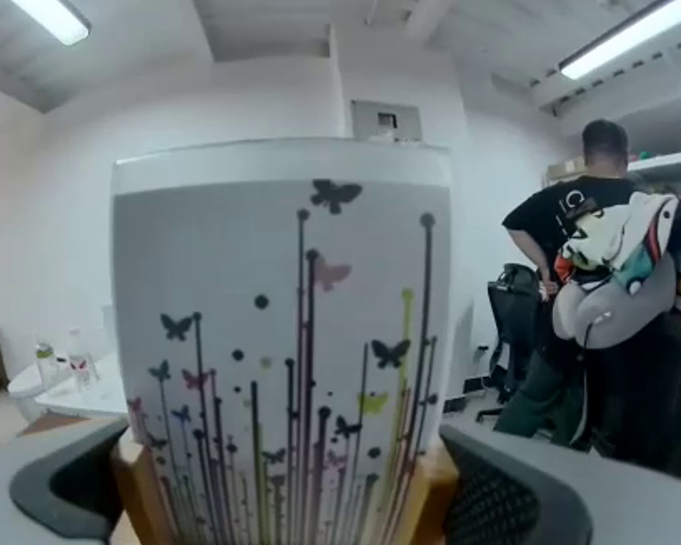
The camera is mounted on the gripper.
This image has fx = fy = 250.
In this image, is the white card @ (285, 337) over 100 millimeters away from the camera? Nope.
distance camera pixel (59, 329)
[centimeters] Approx. 122.7 centimeters.
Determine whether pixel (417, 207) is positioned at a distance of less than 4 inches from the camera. Yep.
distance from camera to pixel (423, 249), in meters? Approx. 0.072 meters.
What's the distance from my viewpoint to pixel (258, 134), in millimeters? Approx. 1593 millimeters.
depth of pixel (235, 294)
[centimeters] Approx. 6.3 centimeters.
